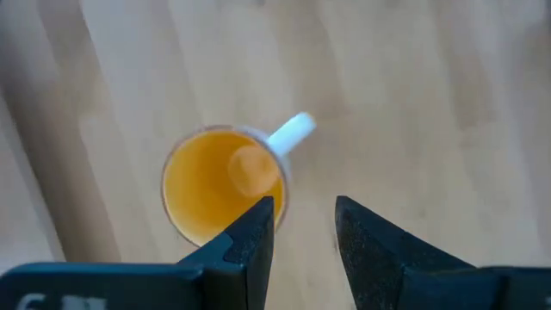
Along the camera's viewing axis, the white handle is 26.3 centimeters out.
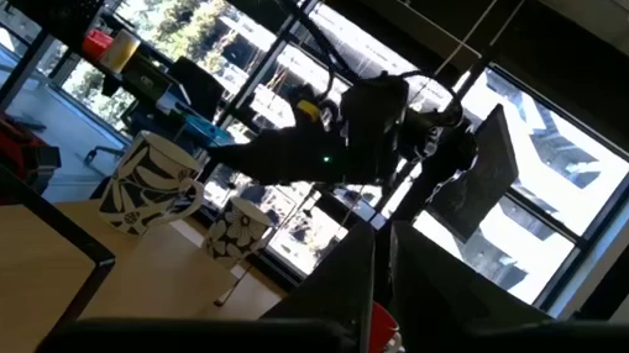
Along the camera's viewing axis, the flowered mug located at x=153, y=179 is 47.2 centimeters out.
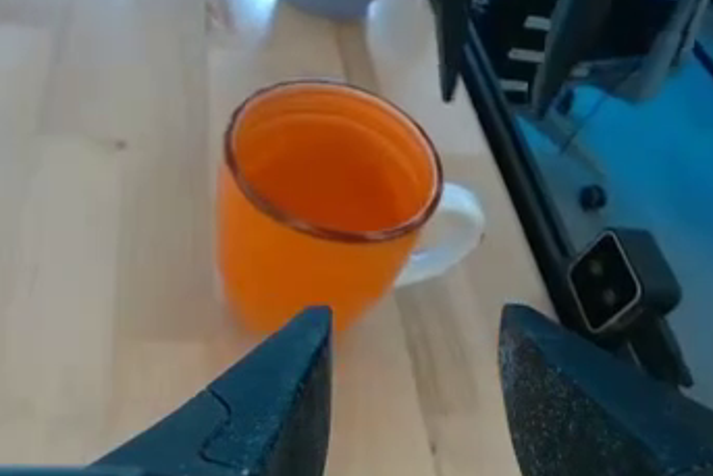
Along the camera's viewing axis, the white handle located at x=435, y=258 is 29.9 centimeters out.
